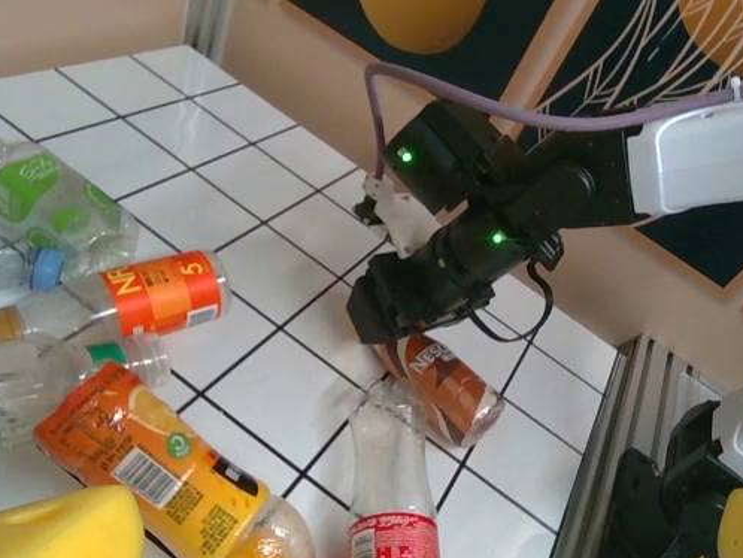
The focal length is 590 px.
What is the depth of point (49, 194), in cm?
44.6
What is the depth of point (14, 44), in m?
0.599
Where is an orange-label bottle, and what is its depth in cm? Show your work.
Location: (112, 433)
Edge pixels: (69, 395), (238, 539)
Size in the image = √((238 − 69)² + (539 − 395)²) = 222 px
Physical size ≈ 12.0 cm
Distance from the camera = focal length × physical size / size in the image = 590 × 12.0 / 222 = 31.9 cm
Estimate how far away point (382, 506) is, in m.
0.401
